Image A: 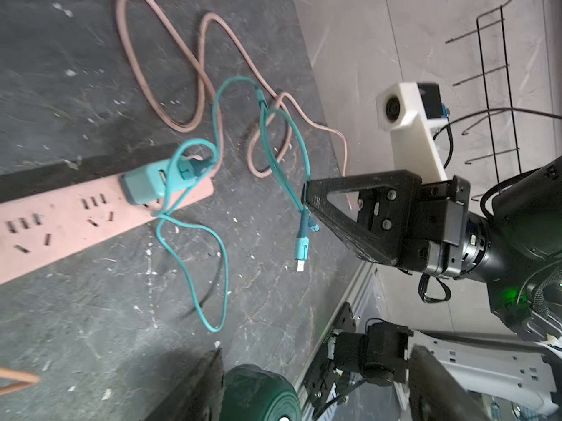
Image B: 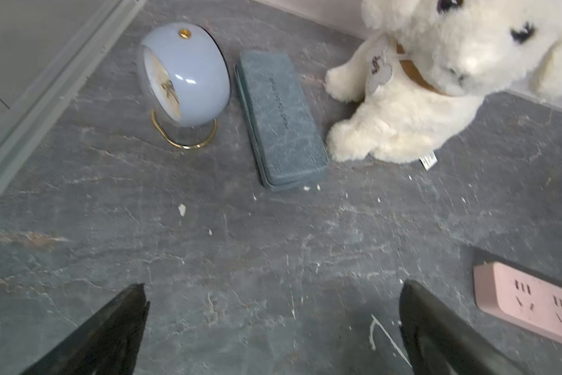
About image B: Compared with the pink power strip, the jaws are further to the left in the image.
